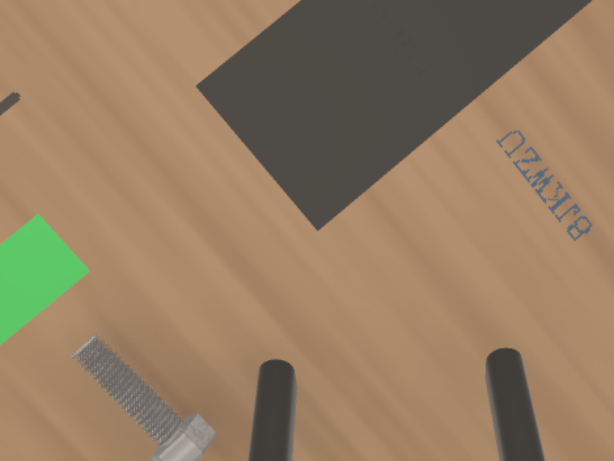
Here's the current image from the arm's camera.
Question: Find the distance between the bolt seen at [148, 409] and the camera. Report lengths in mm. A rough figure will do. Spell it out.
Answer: One hundred thirty-eight millimetres.

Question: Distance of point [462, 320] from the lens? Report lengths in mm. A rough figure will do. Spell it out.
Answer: One hundred forty-seven millimetres.

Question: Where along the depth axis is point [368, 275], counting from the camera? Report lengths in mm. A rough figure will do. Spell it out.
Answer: One hundred forty-five millimetres.

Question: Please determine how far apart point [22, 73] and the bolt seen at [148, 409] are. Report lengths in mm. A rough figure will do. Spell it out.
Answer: Fifty-nine millimetres.

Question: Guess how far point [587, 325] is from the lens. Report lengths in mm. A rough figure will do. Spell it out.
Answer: One hundred forty-eight millimetres.

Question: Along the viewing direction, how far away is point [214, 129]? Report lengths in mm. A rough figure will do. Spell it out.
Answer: One hundred forty-one millimetres.

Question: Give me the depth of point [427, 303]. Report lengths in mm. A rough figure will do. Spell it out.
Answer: One hundred forty-six millimetres.

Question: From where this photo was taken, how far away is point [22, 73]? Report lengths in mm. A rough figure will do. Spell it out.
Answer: One hundred thirty-eight millimetres.

